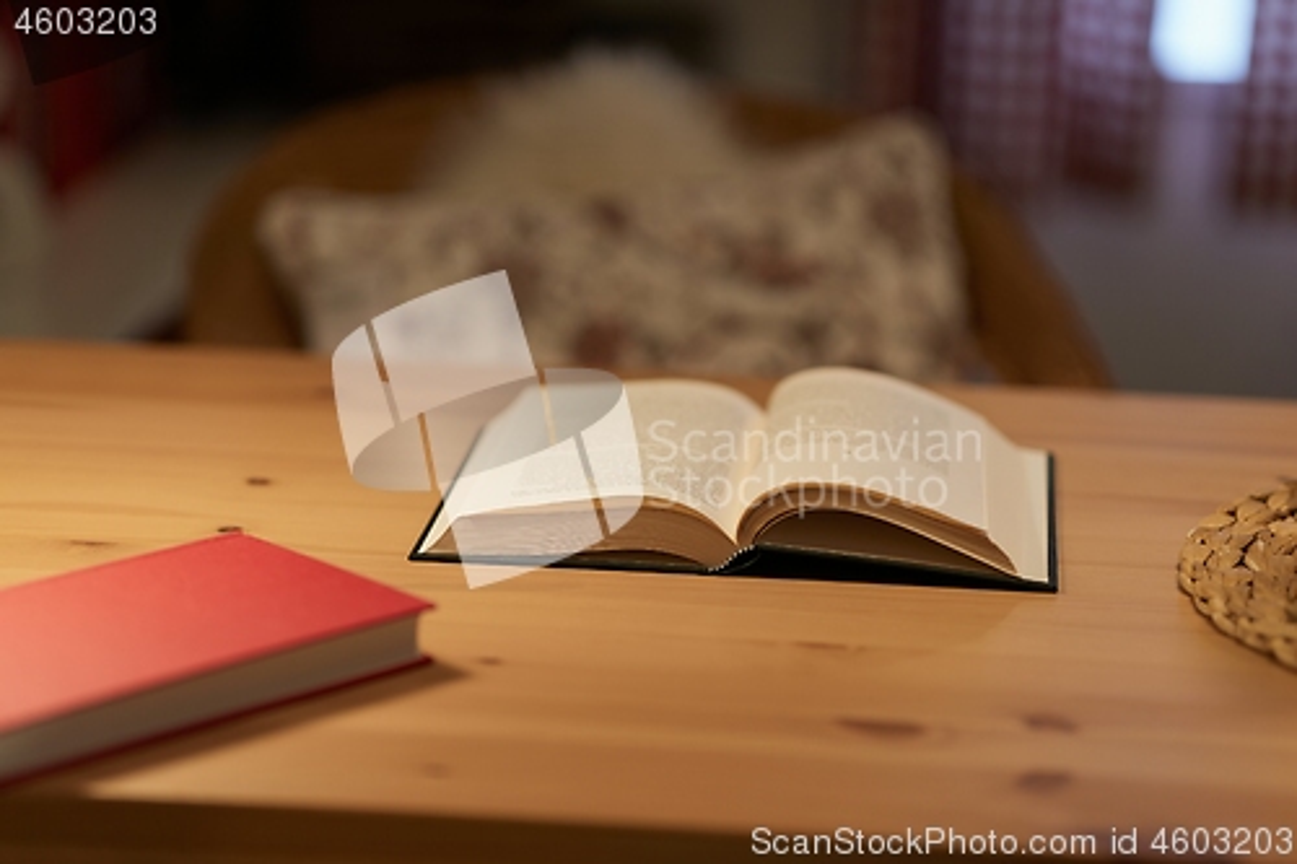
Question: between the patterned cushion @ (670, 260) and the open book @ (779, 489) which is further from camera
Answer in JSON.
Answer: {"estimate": "patterned cushion"}

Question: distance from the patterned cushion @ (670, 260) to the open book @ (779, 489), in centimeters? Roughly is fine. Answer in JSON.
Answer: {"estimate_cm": 75}

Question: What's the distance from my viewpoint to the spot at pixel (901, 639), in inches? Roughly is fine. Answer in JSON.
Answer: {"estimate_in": 37}

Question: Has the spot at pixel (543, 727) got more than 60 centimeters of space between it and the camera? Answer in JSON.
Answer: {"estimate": true}

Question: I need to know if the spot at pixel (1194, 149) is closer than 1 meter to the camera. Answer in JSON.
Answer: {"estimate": false}

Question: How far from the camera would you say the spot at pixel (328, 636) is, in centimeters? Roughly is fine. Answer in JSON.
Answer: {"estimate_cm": 89}

